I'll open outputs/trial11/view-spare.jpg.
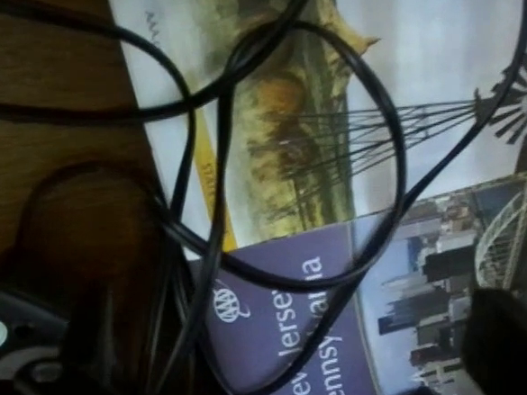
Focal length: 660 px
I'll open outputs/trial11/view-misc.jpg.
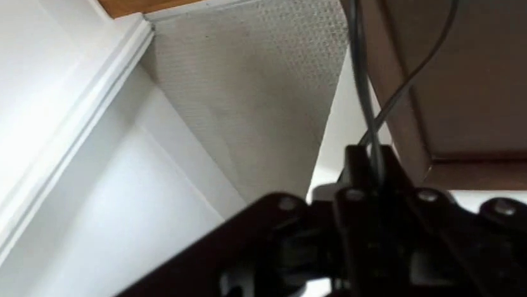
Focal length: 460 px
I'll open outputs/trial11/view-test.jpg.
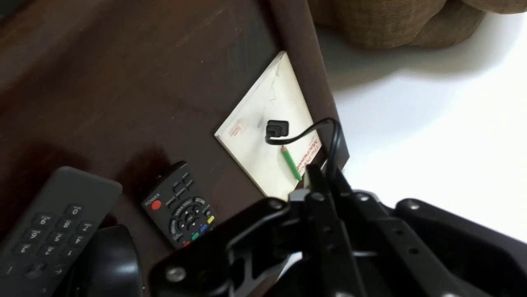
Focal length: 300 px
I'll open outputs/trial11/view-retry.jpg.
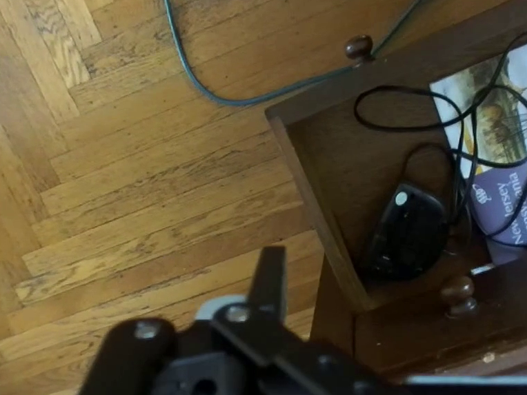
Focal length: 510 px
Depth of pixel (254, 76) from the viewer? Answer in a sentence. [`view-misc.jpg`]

From the look of it, pixel (254, 76) is 160.1 cm from the camera.

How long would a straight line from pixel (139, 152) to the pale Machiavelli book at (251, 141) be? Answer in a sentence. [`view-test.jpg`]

Between pixel (139, 152) and the pale Machiavelli book at (251, 141), the distance is 13.1 cm.

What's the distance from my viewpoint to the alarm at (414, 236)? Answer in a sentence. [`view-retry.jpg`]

Looking through the camera, the alarm at (414, 236) is about 46.1 cm away.

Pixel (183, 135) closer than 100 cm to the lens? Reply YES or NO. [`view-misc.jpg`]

NO

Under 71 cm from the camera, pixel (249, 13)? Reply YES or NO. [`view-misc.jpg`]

NO

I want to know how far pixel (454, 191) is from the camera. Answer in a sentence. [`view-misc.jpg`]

The distance from the camera to pixel (454, 191) is 61.5 cm.

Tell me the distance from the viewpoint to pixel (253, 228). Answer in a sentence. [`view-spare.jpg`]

In camera coordinates, pixel (253, 228) has a depth of 23.8 cm.

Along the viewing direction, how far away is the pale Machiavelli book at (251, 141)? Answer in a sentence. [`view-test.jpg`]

From the lens, the pale Machiavelli book at (251, 141) is about 34.0 cm away.

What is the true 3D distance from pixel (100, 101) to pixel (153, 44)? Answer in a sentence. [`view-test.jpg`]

The vector from pixel (100, 101) to pixel (153, 44) has a length of 5.5 cm.

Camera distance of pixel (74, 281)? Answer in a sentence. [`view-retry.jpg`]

Along the camera's viewing axis, pixel (74, 281) is 113.9 cm out.

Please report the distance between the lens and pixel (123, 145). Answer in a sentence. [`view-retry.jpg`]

The range from the camera to pixel (123, 145) is 103.8 cm.

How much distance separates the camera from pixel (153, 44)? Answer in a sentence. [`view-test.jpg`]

The camera sees pixel (153, 44) at a depth of 21.9 cm.

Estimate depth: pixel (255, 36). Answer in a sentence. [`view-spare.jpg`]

Pixel (255, 36) lies at roughly 21.4 cm from the camera.

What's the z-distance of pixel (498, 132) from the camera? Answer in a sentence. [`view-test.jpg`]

The estimated depth of pixel (498, 132) from the camera is 52.9 cm.

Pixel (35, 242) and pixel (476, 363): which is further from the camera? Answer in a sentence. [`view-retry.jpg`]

When pixel (35, 242) and pixel (476, 363) are compared by camera distance, the farther is pixel (35, 242).

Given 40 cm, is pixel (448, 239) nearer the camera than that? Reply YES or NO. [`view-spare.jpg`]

YES

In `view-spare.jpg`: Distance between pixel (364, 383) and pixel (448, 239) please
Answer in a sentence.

Taking depth into account, pixel (364, 383) and pixel (448, 239) are 6.7 cm apart.

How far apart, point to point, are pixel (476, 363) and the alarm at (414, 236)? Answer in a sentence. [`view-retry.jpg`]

The direct distance between pixel (476, 363) and the alarm at (414, 236) works out to 19.5 cm.

